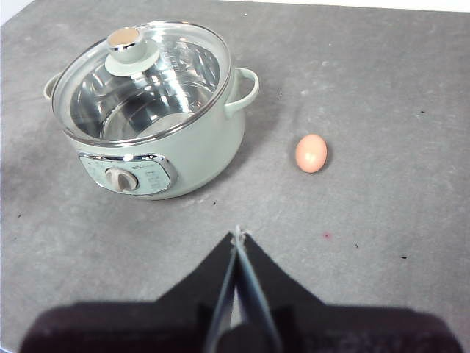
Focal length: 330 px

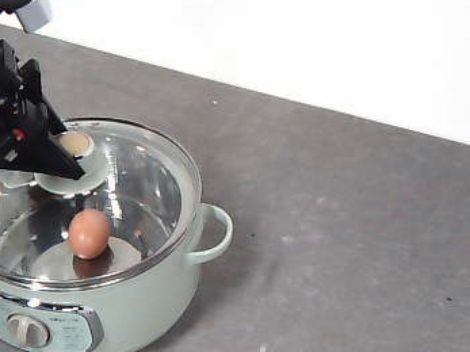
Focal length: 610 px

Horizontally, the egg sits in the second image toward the left.
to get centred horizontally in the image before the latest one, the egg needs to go left.
